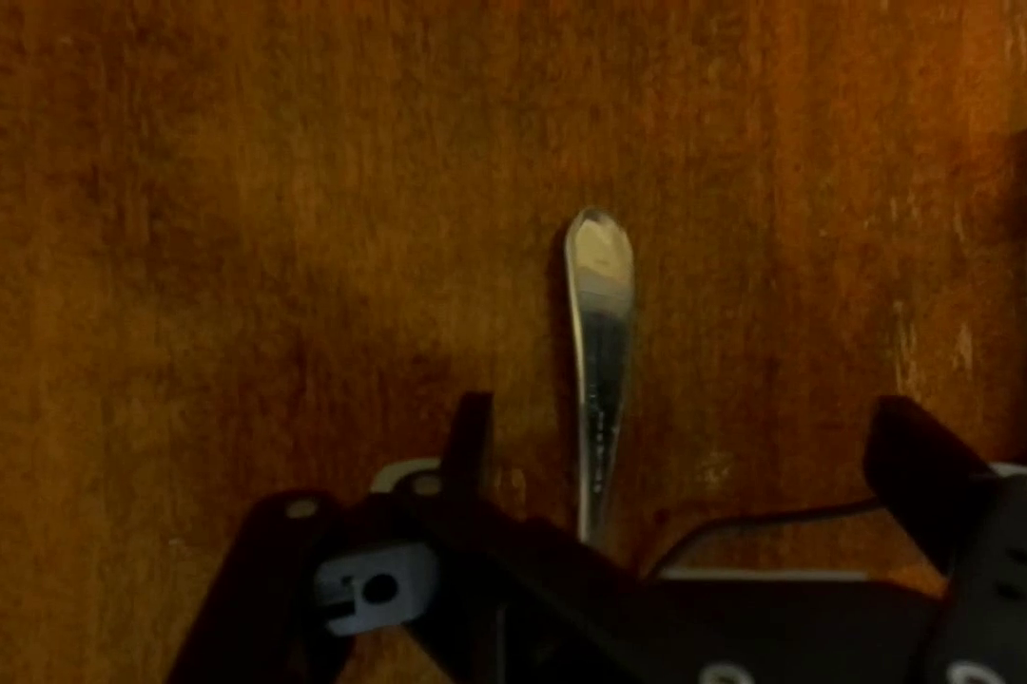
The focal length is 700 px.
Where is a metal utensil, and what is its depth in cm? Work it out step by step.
Pixel: (599, 257)
Endpoints: (596, 209), (609, 489)
Apparent size = √((609 − 596)² + (489 − 209)²) = 280 px
Actual size ≈ 7.7 cm
Distance from the camera = focal length × actual size ÷ apparent size = 700 × 7.7 ÷ 280 = 19.2 cm
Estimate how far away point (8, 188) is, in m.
0.15
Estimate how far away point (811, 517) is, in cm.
21.1
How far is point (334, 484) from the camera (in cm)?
17.0
